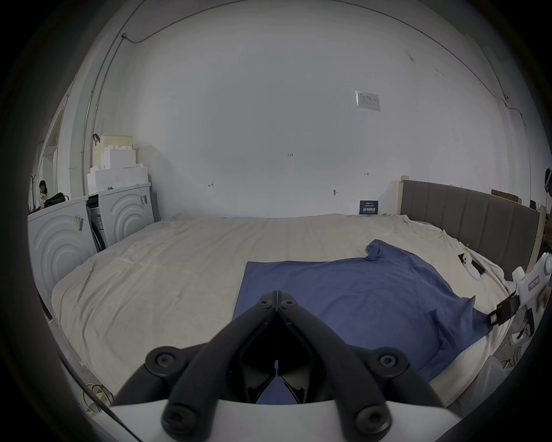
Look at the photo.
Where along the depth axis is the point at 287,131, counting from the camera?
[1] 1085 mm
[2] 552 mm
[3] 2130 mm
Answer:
1
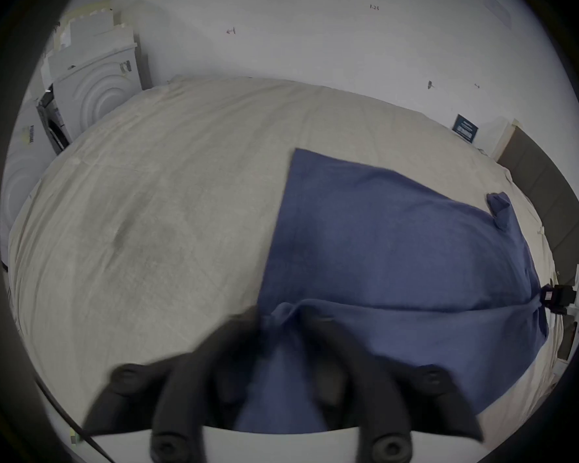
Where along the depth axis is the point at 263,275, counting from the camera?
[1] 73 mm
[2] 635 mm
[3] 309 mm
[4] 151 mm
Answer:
4
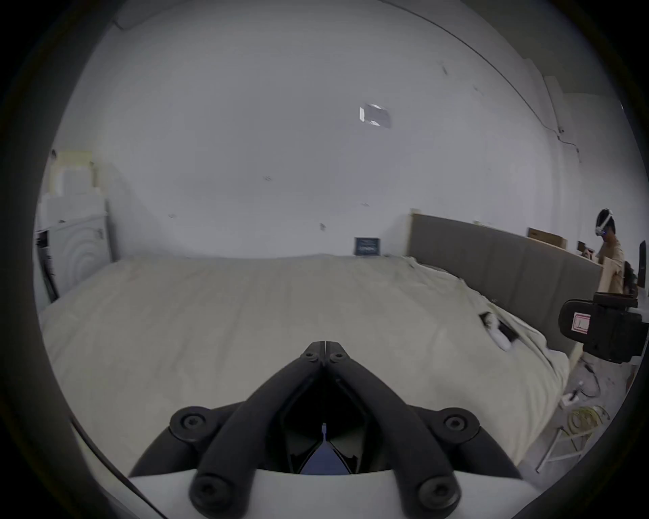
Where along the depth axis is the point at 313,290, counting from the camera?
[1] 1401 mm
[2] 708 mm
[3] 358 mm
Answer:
2
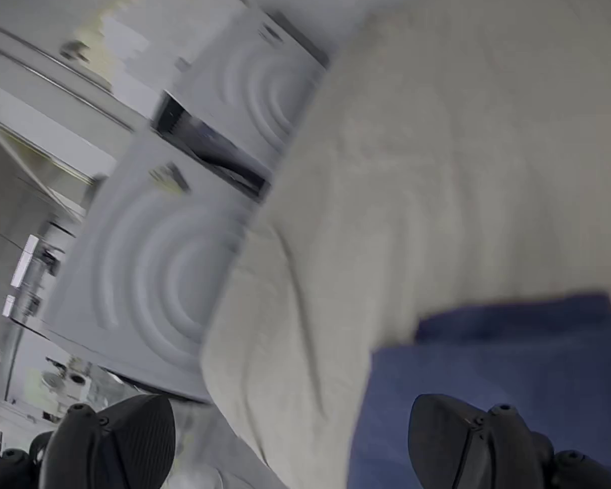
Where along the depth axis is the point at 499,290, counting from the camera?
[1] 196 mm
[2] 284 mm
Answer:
1
